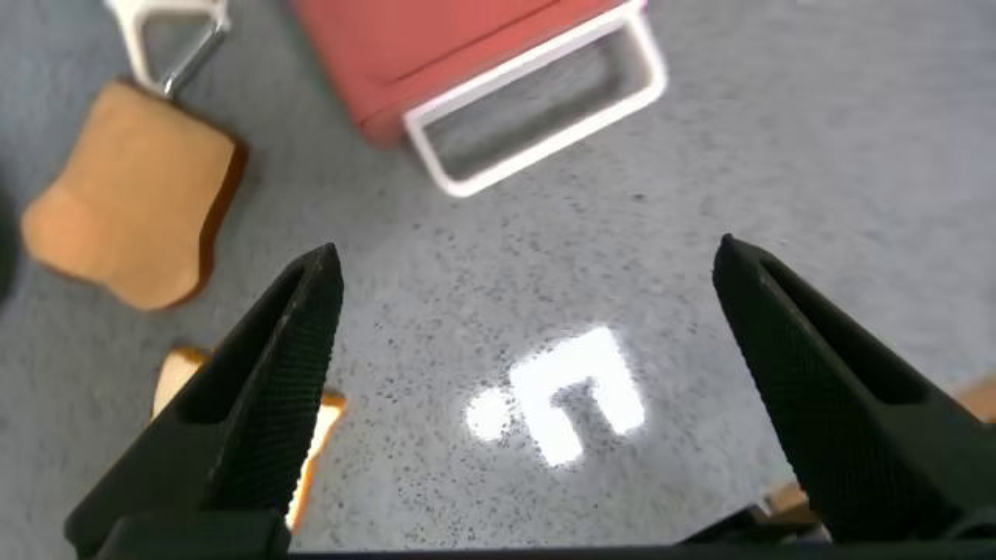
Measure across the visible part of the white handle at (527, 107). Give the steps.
Physical span ≈ 15.0 cm
Edge pixels: (423, 160), (655, 44)
Span in pixels = √((655 − 423)² + (160 − 44)²) = 259 px
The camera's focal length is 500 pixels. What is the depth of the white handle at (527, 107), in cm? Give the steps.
Depth = focal length × physical span ÷ span in pixels = 500 × 15.0 ÷ 259 = 29.0 cm
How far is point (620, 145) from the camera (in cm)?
33.6
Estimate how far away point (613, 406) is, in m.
0.348
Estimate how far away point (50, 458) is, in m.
0.311
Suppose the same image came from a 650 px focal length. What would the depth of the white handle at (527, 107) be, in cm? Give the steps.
Depth = focal length × physical span ÷ span in pixels = 650 × 15.0 ÷ 259 = 37.6 cm
